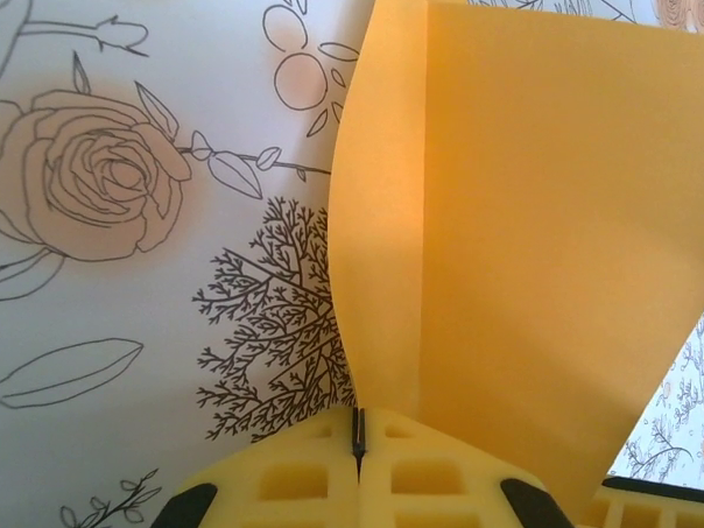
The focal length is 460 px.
From the paper at column 533, row 217 to the spot at column 509, row 33 it is 3.9 cm.
Behind the spot at column 39, row 312, at a greater camera distance, sits the spot at column 433, row 237, by 4.0 cm.
Looking through the camera, the spot at column 509, row 33 is about 9.4 cm away.
The paper at column 533, row 217 has a depth from the camera of 9.6 cm.
